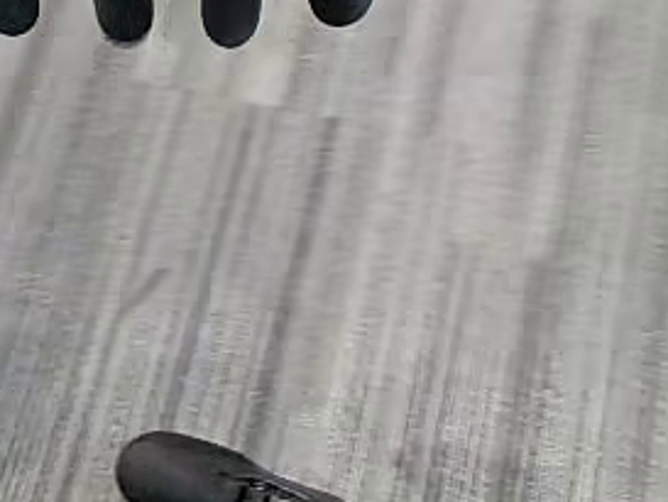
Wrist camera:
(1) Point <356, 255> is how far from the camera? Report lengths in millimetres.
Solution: Roughly 618 mm
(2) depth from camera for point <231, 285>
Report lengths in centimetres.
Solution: Roughly 59.9 cm
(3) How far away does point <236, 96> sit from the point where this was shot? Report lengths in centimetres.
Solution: Roughly 63.6 cm
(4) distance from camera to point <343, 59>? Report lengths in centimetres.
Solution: Roughly 65.6 cm
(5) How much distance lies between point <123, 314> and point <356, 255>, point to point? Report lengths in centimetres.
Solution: Roughly 18.8 cm
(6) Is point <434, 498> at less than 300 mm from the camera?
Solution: No
